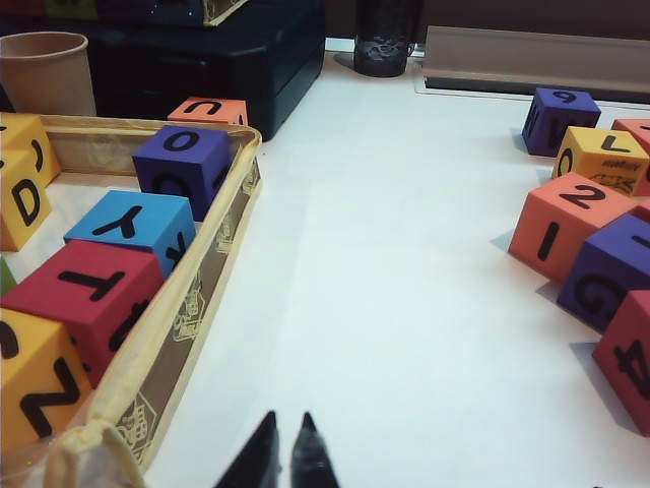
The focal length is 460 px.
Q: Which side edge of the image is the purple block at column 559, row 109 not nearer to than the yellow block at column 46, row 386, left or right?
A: left
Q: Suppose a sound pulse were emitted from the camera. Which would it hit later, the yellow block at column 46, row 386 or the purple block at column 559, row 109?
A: the purple block
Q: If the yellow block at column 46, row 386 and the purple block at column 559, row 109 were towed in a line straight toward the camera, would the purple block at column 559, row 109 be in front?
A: no
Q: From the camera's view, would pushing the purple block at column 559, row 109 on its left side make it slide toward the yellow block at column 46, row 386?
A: no
